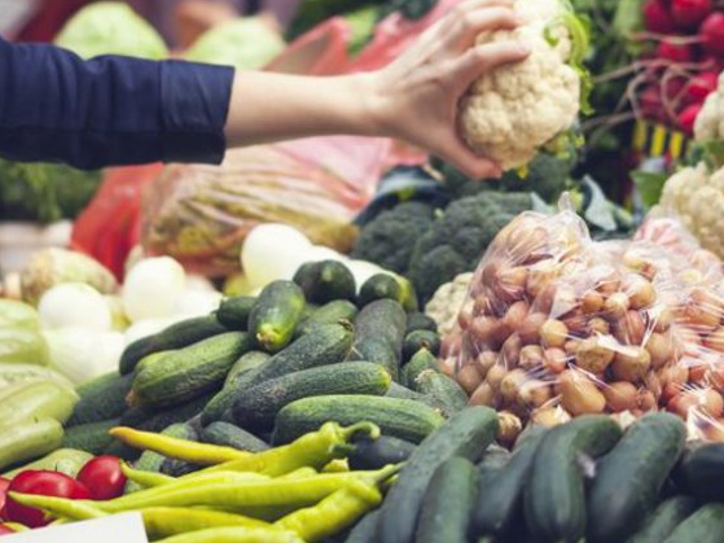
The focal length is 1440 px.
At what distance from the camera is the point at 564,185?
416 centimetres

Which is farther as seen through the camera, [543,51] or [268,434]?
[543,51]

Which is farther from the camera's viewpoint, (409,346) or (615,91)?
(615,91)

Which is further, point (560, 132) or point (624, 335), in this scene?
point (560, 132)

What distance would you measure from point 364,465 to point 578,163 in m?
2.67

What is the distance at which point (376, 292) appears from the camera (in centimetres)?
312

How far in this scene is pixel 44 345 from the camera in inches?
146

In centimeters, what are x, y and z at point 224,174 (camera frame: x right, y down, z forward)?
(-44, -31, 462)

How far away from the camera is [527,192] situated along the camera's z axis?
4.05m

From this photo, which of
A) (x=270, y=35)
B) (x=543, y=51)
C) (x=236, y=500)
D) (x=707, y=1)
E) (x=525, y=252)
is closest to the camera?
(x=236, y=500)

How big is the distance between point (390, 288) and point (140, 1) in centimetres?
555

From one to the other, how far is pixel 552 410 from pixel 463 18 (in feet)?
3.31

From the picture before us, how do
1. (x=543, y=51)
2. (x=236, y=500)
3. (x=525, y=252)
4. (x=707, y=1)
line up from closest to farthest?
(x=236, y=500), (x=525, y=252), (x=543, y=51), (x=707, y=1)

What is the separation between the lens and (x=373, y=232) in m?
4.07

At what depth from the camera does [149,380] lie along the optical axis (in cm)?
281

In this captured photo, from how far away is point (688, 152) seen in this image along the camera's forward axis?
413 cm

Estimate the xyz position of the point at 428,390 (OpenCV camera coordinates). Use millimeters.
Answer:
(120, 217, 2635)

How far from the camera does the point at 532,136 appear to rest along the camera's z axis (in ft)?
10.6

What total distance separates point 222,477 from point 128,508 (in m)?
0.16

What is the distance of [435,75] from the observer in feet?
10.4

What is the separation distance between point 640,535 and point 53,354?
7.40 ft

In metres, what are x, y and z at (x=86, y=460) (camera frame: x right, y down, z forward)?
(-0.55, 0.38, 2.88)

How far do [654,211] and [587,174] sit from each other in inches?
52.1
